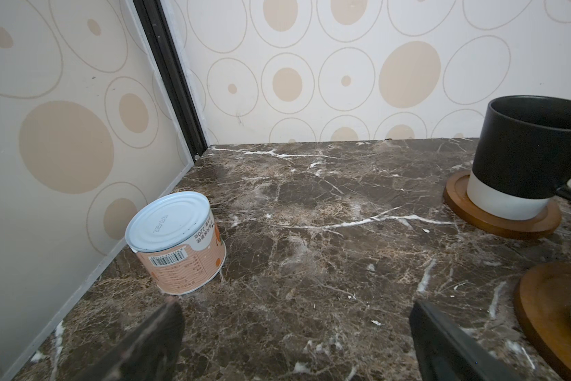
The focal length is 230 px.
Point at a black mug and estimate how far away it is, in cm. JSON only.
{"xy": [542, 135], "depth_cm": 19.7}
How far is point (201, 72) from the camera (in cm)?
45.1
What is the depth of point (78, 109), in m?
0.292
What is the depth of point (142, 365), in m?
0.069
